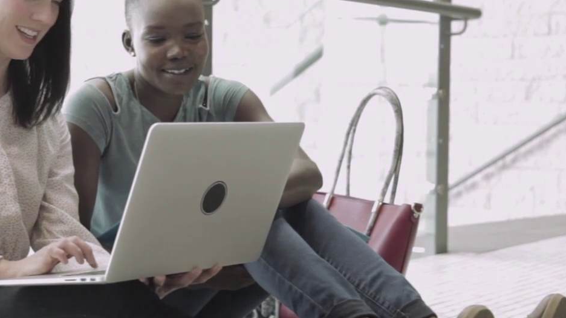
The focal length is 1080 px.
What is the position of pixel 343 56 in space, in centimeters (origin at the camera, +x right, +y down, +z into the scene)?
(17, -29, 314)

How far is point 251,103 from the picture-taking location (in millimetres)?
2038

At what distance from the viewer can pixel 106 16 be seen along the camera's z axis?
214 cm

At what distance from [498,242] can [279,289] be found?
2.61 m

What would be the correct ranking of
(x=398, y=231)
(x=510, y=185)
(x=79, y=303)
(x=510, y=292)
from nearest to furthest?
(x=79, y=303) < (x=398, y=231) < (x=510, y=292) < (x=510, y=185)

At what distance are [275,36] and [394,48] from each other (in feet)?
2.33

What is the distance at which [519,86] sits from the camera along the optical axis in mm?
6616

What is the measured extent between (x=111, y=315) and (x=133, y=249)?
132mm

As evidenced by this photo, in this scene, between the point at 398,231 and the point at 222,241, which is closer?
the point at 222,241

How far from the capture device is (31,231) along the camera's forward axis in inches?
65.3

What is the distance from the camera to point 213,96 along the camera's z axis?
79.3 inches

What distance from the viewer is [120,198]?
1.87 meters

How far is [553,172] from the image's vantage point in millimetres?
6572

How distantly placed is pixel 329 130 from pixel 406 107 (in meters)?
0.57

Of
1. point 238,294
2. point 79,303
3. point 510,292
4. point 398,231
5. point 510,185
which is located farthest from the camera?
point 510,185

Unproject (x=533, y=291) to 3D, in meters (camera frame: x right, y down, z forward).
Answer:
(0.67, 0.36, 2.98)

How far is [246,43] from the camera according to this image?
2661mm

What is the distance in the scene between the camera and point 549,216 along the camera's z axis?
17.9 ft

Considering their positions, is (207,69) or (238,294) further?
(207,69)

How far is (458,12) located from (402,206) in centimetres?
147

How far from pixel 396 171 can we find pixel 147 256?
1.05m

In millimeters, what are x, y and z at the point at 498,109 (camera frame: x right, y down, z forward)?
(1296, -296, 6681)

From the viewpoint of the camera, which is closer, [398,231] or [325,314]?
[325,314]
